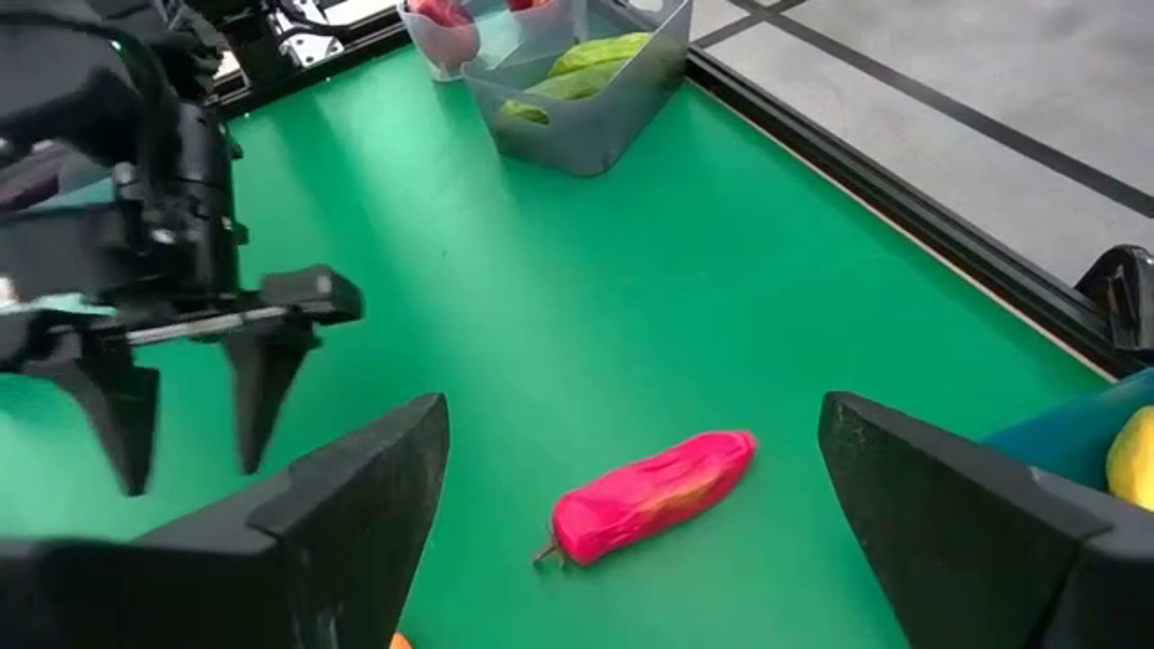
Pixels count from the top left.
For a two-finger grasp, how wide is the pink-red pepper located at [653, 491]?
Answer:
roughly 3.9 cm
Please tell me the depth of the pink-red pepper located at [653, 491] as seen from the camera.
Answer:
Maybe 31.1 cm.
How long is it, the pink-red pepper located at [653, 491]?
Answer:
Roughly 12.4 cm at its longest.
